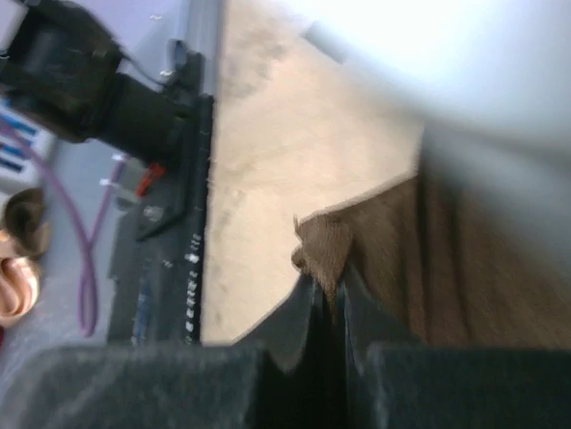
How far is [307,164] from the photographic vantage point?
0.881ft

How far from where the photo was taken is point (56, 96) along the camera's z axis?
314 mm

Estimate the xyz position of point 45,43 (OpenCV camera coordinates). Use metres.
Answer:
(-0.163, -0.117, 0.309)

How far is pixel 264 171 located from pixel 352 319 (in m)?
0.219

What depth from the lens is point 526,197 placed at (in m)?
0.159

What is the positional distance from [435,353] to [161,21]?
0.656m

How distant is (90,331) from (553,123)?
38.7cm

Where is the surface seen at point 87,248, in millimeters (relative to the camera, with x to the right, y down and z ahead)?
(-206, 36, 465)

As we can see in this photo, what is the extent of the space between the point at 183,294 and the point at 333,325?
24.1cm

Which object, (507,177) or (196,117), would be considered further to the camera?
(196,117)

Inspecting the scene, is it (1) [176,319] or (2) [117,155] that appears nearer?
(1) [176,319]

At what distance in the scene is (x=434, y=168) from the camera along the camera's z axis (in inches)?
7.34

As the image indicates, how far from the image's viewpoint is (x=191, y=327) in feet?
0.956

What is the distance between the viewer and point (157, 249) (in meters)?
0.357

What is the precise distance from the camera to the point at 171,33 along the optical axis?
54.8 centimetres

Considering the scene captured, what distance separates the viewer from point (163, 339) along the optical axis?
0.306m

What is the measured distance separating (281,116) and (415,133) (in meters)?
0.123

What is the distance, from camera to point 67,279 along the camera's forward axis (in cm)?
47.3

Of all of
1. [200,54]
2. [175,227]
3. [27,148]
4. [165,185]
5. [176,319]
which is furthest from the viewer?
[27,148]

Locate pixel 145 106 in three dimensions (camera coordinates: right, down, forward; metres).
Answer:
(-0.116, -0.090, 0.367)

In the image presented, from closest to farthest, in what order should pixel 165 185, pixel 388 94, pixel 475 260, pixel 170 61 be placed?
pixel 475 260, pixel 388 94, pixel 165 185, pixel 170 61

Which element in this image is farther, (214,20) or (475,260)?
(214,20)

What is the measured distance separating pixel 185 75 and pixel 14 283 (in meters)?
0.327
